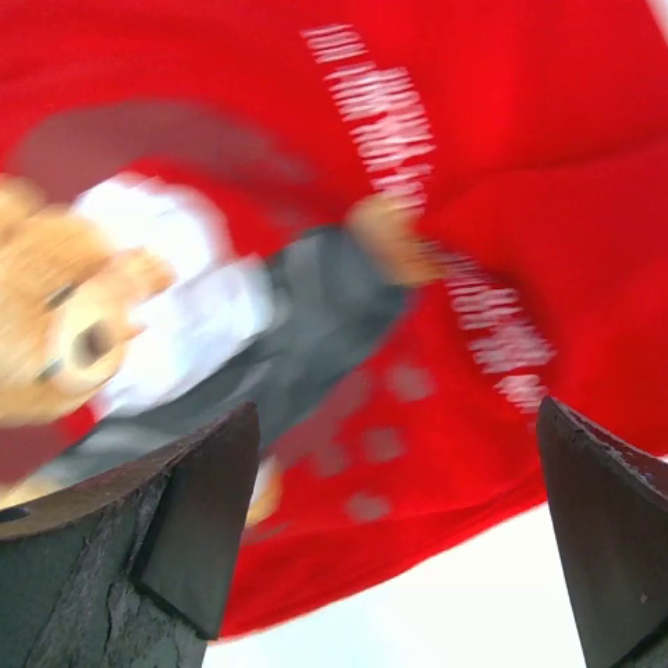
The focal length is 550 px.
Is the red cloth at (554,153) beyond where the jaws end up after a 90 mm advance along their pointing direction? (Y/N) Y
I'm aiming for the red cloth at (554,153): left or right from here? Right
